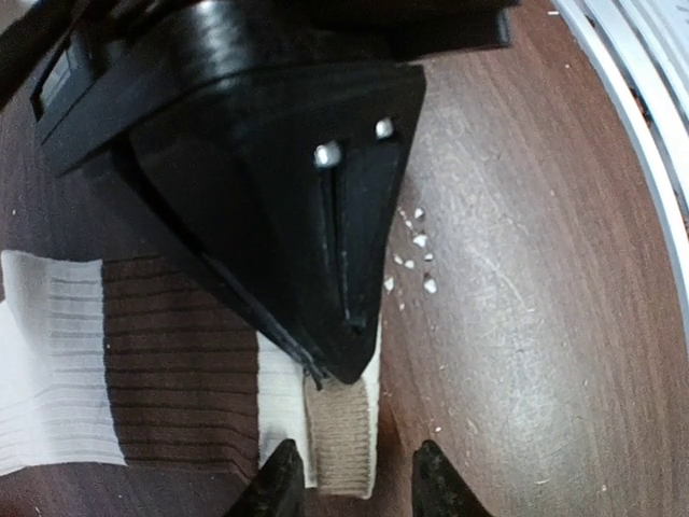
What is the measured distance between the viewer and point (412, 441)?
0.108 m

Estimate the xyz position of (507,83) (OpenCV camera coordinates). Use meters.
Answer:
(0.059, -0.072, 0.119)

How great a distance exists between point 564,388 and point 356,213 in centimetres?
9.7

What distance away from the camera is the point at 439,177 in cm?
11.6

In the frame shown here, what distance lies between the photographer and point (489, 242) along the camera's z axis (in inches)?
4.46

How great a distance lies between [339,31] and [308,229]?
2.9cm

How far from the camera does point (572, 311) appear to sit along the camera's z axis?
0.110m

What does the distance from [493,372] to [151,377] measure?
0.118 metres

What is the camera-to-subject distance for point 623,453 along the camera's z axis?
0.104m

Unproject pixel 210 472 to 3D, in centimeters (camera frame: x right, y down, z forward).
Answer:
(-5.1, 7.2, 10.8)

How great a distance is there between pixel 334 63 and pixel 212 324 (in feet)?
0.311

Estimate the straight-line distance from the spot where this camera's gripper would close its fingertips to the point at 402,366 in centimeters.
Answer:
3.2

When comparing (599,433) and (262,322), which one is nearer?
(262,322)

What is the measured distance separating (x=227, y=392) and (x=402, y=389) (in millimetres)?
57

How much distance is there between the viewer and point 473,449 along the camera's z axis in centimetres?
10.7

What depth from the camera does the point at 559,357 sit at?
109mm

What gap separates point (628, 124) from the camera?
0.382 feet

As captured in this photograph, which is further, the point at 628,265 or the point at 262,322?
the point at 628,265

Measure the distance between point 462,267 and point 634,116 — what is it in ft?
0.361

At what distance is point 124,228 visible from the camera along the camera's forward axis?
117 millimetres

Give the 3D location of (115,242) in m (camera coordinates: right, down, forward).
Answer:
(-0.091, -0.010, 0.117)

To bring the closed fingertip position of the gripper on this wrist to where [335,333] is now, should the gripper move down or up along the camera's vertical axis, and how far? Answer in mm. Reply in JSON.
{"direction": "up", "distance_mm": 39}

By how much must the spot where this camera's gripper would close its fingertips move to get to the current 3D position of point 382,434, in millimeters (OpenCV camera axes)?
(8, 0, 16)

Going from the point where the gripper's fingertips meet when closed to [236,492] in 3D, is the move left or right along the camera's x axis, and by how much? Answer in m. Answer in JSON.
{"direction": "left", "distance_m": 0.043}
